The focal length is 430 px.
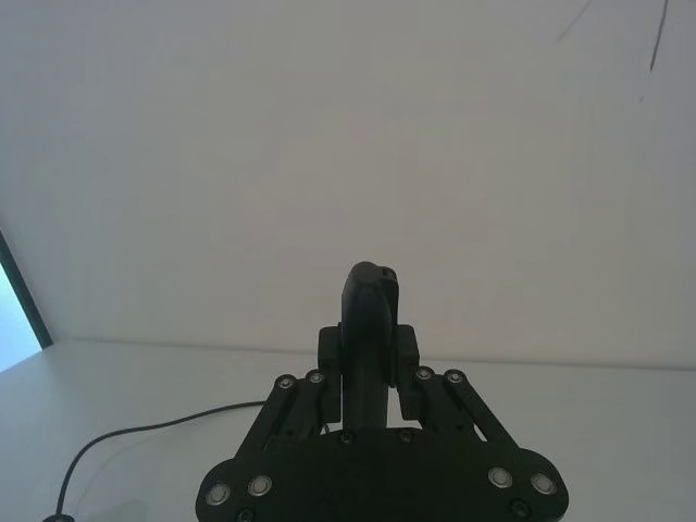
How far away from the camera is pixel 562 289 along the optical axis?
489 mm

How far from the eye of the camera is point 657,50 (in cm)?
37.9

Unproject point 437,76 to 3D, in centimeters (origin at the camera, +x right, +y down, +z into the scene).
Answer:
(9.0, -19.0, 43.9)

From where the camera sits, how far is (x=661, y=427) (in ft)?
1.26

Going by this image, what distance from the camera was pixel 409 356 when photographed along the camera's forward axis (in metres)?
0.16

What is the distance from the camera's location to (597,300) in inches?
19.00

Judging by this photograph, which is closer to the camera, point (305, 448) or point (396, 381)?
point (305, 448)

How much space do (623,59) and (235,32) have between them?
399mm

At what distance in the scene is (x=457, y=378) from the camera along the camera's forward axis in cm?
14.6

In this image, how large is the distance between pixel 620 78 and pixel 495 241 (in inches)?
7.72

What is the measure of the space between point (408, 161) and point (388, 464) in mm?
416

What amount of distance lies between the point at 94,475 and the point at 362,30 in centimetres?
53.9

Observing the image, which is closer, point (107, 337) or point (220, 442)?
point (220, 442)

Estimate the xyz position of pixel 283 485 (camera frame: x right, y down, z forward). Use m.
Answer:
(-0.016, 0.052, 0.099)

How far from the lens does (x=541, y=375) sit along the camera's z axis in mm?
496

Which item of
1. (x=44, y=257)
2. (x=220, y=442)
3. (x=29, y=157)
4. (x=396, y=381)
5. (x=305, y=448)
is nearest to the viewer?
(x=305, y=448)

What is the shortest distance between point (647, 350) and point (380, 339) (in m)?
0.47

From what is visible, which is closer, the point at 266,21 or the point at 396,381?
the point at 396,381

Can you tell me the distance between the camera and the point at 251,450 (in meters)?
0.12

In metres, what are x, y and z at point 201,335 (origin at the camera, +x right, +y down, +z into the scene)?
(-0.244, 0.123, 0.702)

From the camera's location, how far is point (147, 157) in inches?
23.15

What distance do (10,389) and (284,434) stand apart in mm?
718

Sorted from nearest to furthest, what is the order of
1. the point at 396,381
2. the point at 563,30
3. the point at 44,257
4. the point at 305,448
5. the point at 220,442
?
the point at 305,448 < the point at 396,381 < the point at 563,30 < the point at 220,442 < the point at 44,257
